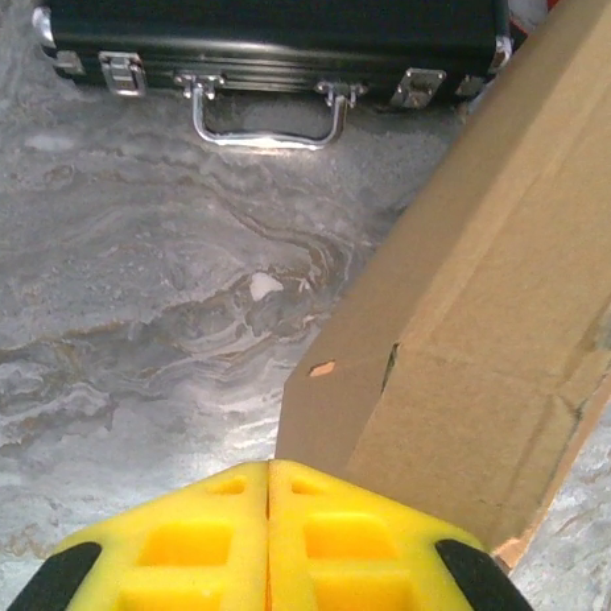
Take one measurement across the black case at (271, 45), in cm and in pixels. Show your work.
Physical span ~ 28.9 cm
Opposite edges: (44, 45), (510, 45)
Apparent span = 510 - 44 = 466 px
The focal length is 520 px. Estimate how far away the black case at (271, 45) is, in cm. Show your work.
Depth = focal length * physical span / apparent span = 520 * 28.9 / 466 = 32.2 cm
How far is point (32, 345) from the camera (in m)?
0.333
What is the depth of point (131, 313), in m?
0.340
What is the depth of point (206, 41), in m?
0.313
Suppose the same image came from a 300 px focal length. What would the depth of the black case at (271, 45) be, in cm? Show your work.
Depth = focal length * physical span / apparent span = 300 * 28.9 / 466 = 18.6 cm
